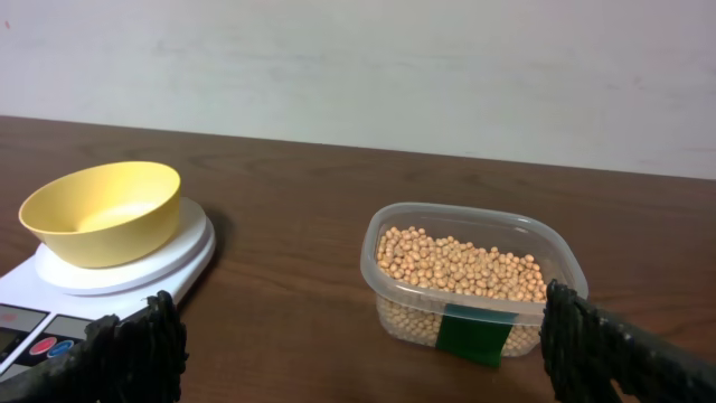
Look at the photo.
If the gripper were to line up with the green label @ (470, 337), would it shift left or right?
right

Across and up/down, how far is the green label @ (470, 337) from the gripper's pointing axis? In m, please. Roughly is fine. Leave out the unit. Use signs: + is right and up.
(0.08, -0.13)

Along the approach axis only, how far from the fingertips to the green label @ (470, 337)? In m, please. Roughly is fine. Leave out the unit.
0.12

